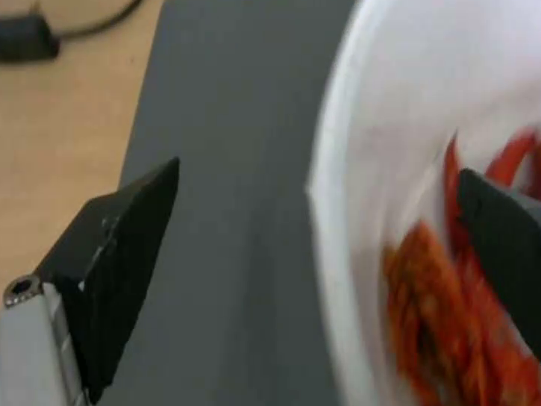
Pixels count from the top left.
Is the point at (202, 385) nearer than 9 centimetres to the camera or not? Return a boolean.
False
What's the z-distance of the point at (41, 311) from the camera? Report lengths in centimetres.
7.4 centimetres.
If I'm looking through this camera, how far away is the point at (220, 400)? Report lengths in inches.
6.5 inches.
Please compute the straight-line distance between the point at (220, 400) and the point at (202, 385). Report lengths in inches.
0.4 inches.
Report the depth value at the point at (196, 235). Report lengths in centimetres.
20.2 centimetres.
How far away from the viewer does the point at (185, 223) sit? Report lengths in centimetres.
20.6 centimetres.
